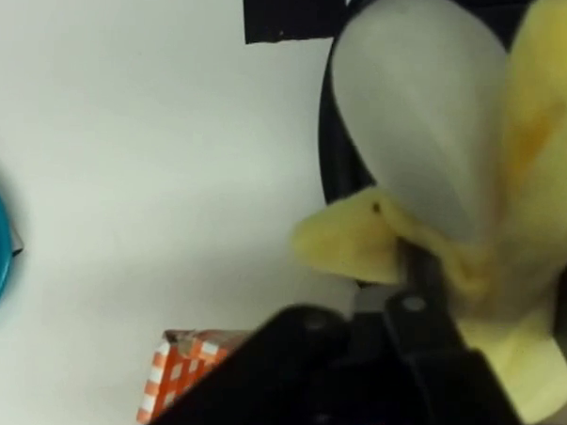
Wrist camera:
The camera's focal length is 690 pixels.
Can you tell if the pale core at x=419, y=100 is closer to the camera than pixel x=39, y=77?
A: Yes
B: No
A
What's the camera's distance to pixel x=527, y=121?
A: 14.5 centimeters
B: 7.0 centimeters
A
how far between pixel x=517, y=360 and pixel x=3, y=100
A: 30.4 centimeters
B: 16.7 centimeters
C: 55.1 centimeters
A
Tell which is farther away: pixel x=250, y=348 or pixel x=517, y=360.
A: pixel x=250, y=348
B: pixel x=517, y=360
B
Which of these two is further from the camera: pixel x=3, y=100, pixel x=382, y=148?
A: pixel x=3, y=100
B: pixel x=382, y=148
A
In this picture, how far from the camera is pixel x=15, y=95?
A: 36.6 centimeters
B: 54.1 centimeters
A
